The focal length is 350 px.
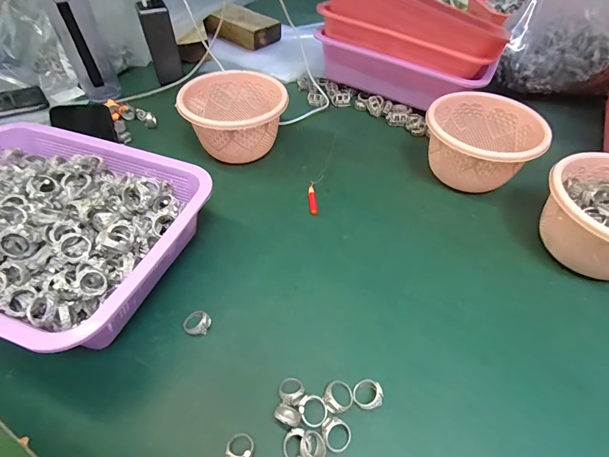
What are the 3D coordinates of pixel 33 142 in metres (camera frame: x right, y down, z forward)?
(-0.352, -0.111, 0.449)

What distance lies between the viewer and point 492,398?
1.010 feet

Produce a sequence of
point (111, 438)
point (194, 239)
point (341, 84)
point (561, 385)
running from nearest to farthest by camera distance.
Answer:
point (111, 438), point (561, 385), point (194, 239), point (341, 84)

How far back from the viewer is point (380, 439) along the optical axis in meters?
0.287

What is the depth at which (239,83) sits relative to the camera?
0.546 meters

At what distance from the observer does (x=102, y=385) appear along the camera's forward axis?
0.307 meters

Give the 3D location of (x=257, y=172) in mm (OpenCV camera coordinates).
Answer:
(-71, -85, 522)

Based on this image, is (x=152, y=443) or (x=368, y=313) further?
(x=368, y=313)

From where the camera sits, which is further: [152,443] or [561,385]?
[561,385]

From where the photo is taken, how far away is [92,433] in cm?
28.6

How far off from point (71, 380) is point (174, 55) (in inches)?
22.83

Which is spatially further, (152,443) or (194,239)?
(194,239)

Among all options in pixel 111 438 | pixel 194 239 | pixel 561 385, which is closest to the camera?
pixel 111 438

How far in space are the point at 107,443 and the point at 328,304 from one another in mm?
226

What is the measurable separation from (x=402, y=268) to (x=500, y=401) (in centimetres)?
15.4

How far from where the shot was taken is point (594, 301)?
380 mm

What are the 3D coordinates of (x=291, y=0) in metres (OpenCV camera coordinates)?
(-0.040, -0.711, 1.080)

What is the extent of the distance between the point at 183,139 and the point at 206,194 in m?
0.242

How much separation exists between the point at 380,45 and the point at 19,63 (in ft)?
2.217

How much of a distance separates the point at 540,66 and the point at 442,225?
0.457 meters

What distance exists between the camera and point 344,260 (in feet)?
1.358

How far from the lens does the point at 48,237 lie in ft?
1.093

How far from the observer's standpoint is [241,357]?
33.2cm
